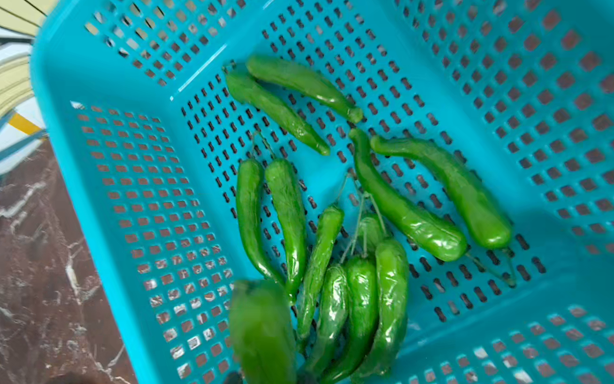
Prompt: Where along the depth axis is the spot at (219,288), counting from the camera in mm? Tell me briefly.
Response: Around 234 millimetres.

Prompt: distance between the spot at (219,288) and the spot at (382,114) in mm? Tell me briefly.
Response: Just about 170 millimetres.

Prompt: What's the camera depth reading for the spot at (598,378) in mm? Answer in a sentence.
Response: It's roughly 157 millimetres from the lens.

Prompt: From the camera's point of view, is the spot at (401,289) more than 300 millimetres away? Yes or no?
Response: No

